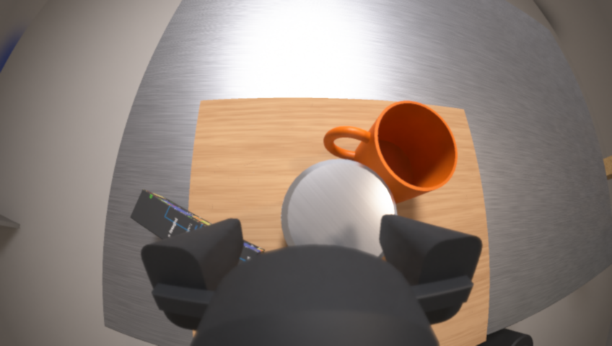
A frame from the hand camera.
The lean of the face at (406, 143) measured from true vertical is 1 degree.
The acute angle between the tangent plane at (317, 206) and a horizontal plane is 0 degrees.
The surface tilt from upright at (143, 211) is 90 degrees.
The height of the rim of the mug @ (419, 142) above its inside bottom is 8.3cm.
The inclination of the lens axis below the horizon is 74 degrees.
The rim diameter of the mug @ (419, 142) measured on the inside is 7.6cm.
